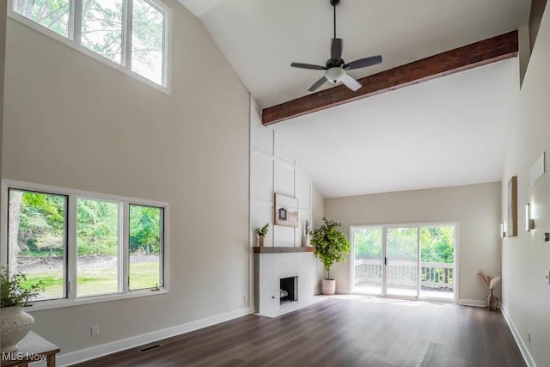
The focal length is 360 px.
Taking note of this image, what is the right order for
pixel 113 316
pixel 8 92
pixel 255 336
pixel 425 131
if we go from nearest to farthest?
pixel 8 92
pixel 113 316
pixel 255 336
pixel 425 131

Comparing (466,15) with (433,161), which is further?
(433,161)

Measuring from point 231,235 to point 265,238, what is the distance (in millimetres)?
1200

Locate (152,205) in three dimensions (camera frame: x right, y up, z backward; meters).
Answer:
(-1.77, -0.32, -5.26)

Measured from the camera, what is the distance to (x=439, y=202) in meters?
8.70

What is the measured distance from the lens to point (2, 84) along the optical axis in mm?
1287

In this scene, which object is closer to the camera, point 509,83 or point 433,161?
point 509,83

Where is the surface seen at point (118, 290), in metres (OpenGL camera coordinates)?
(-2.06, -1.41, -4.77)

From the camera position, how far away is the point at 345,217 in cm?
998

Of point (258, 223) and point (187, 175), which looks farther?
point (258, 223)

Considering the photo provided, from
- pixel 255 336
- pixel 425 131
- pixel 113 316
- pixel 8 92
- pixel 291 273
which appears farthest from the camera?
pixel 291 273

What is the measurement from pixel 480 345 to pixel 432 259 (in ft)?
12.2

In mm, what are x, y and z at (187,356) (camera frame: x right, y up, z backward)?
(-1091, -2160, -4547)

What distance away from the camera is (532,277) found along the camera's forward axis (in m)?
3.89

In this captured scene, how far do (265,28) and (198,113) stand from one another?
1.76 metres

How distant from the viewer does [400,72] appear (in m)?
5.71

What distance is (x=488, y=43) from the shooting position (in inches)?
198

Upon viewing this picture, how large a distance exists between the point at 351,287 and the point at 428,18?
6.82 meters

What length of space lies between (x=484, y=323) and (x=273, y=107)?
18.2ft

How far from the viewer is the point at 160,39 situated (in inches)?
221

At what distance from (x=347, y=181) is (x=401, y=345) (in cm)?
490

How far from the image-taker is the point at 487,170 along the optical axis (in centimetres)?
781

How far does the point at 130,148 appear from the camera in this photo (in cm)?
493
